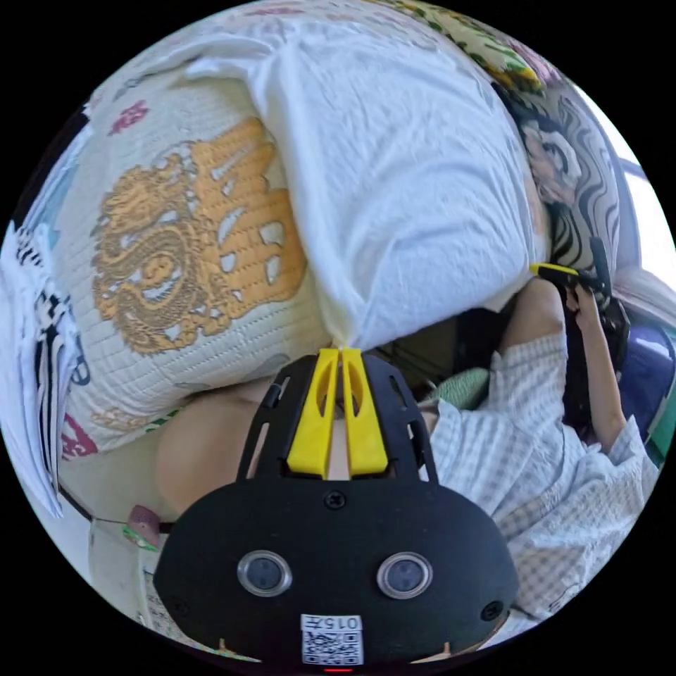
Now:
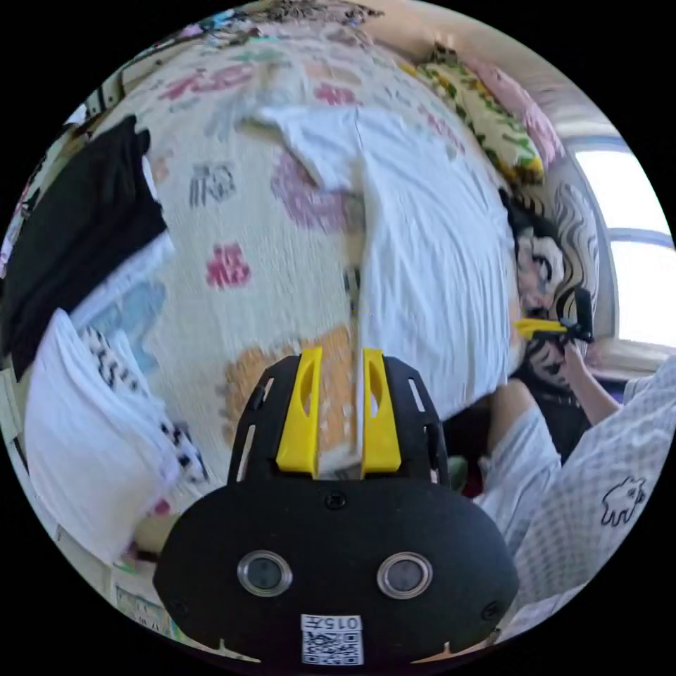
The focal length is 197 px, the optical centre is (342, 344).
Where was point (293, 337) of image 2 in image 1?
[180, 144]
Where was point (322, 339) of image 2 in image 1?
[220, 136]
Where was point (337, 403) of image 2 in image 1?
[245, 218]
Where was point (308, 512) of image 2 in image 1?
on the gripper
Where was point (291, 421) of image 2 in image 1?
moved
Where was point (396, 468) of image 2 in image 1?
on the gripper
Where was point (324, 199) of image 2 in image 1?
out of view
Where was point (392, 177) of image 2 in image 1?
out of view
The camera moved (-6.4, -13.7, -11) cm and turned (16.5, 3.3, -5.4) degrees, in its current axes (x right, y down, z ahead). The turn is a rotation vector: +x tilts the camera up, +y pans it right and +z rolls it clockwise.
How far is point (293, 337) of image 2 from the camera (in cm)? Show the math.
In image 1: (180, 144)
Lens distortion: too large to triangulate
Estimated depth ≈ 21.5 cm
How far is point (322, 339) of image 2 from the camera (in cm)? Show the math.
In image 1: (220, 136)
Lens distortion: too large to triangulate
Estimated depth ≈ 23.0 cm
